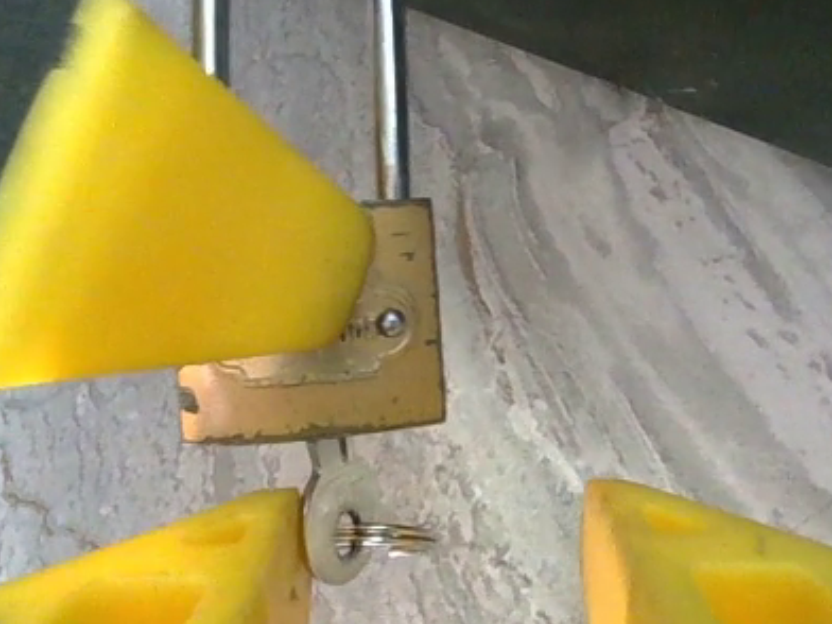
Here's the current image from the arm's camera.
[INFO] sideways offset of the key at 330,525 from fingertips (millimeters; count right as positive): -13
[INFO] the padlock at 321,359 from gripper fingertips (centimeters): 2.6
